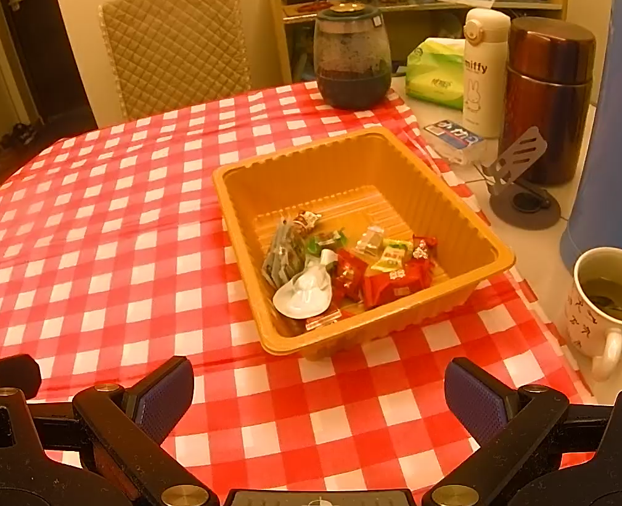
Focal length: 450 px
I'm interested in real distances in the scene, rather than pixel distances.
Please compute the straight-line distance between the spot at <405, 30> and the spot at <362, 193>.
117.5 cm.

Need to know the nearer one: the spot at <90, 154> or the spot at <405, 30>.
The spot at <90, 154>.

Given the spot at <102, 142> and the spot at <362, 193>, return the one farther from the camera.
The spot at <102, 142>.

Next, the distance between the spot at <102, 142> and the spot at <277, 371>.
61.3 cm.

How far does the spot at <301, 72> lie from the point of view of this shot?
131.7 cm.

Of the spot at <277, 371> and the spot at <177, 66>, which sits deeper in the scene?
The spot at <177, 66>.

